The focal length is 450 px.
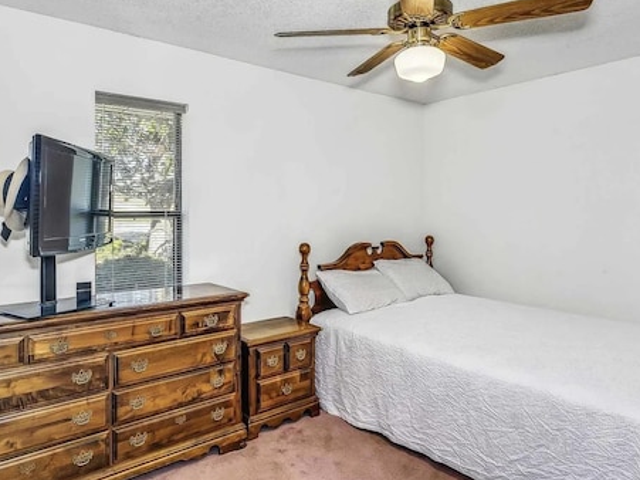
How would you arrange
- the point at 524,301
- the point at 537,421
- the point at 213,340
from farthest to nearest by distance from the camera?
the point at 524,301, the point at 213,340, the point at 537,421

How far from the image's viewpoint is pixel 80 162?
222 centimetres

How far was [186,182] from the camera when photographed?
2.91m

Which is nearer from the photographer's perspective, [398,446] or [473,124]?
[398,446]

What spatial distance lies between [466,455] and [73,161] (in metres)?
2.45

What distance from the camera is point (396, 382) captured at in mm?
2677

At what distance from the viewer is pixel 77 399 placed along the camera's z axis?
2029 mm

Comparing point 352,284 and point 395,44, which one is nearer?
point 395,44

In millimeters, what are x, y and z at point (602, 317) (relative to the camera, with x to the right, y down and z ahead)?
(2045, 561, 3423)

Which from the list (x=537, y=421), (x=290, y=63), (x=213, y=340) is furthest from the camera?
(x=290, y=63)

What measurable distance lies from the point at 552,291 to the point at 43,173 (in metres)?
3.60

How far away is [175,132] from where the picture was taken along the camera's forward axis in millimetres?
2926

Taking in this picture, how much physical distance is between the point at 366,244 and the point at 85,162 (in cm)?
232

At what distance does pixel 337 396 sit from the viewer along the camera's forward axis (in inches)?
121

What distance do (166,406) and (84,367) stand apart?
1.62ft

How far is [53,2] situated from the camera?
2.20 meters

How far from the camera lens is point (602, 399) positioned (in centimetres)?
197

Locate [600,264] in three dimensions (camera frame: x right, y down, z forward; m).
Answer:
(2.04, 0.18, 3.43)

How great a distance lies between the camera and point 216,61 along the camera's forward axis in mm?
3005

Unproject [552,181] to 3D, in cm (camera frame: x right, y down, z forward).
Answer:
(181, -46, 365)

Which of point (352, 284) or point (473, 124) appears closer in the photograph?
point (352, 284)

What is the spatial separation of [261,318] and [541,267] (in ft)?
7.45

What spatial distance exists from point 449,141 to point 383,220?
3.22 ft
